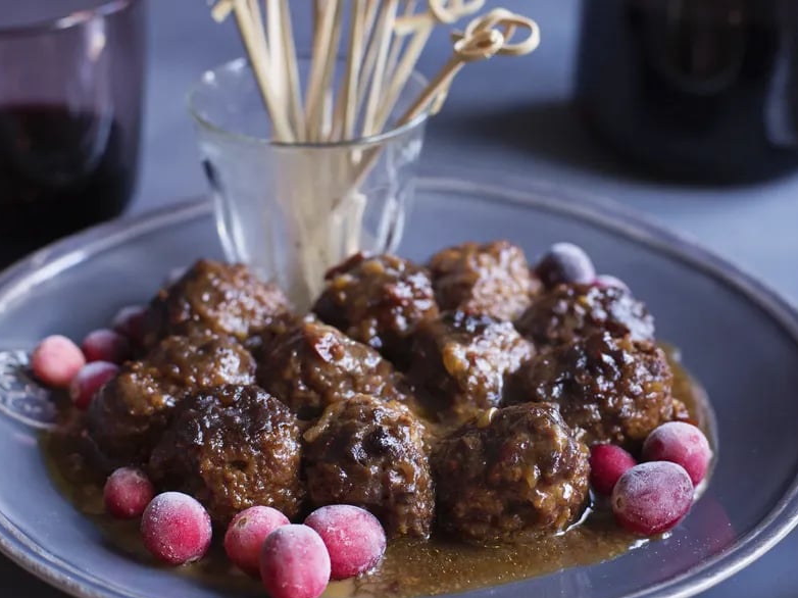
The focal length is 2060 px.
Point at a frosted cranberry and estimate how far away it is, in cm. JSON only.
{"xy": [651, 498], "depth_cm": 47.0}
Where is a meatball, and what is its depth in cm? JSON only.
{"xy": [160, 391], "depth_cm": 48.7}
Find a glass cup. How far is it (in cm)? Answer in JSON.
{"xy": [300, 183], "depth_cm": 55.0}
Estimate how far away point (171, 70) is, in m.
0.728
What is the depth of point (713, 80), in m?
0.610
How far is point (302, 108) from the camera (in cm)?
56.8
